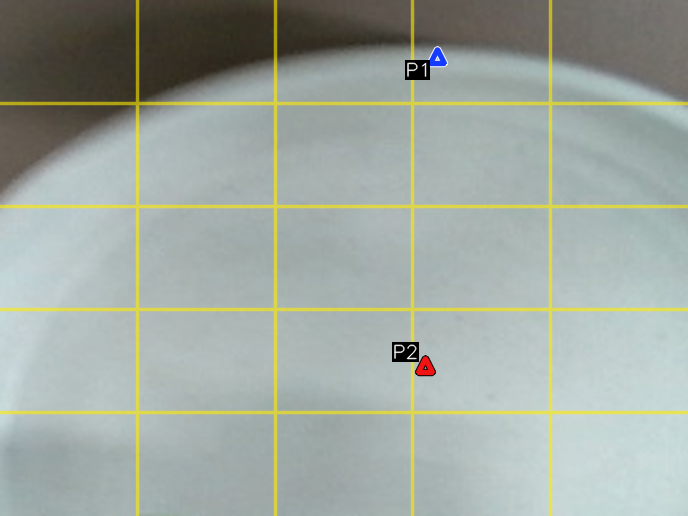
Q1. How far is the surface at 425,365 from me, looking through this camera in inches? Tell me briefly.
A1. Estimated at 7.5 inches.

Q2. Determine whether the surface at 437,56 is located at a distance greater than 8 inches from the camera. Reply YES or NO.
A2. NO

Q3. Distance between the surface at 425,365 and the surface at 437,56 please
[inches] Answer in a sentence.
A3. I get 2.6 inches.

